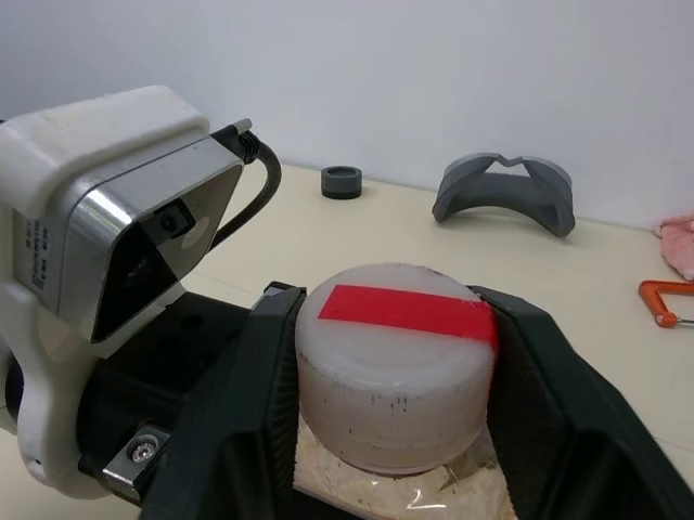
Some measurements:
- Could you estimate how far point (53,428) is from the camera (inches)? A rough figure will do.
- 4 in
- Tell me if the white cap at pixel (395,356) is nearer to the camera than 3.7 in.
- yes
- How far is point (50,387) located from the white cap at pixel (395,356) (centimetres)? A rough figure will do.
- 9 cm
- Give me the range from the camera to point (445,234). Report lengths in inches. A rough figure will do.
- 21 in
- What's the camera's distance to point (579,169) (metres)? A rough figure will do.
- 0.55 m
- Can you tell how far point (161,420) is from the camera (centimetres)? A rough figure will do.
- 11 cm
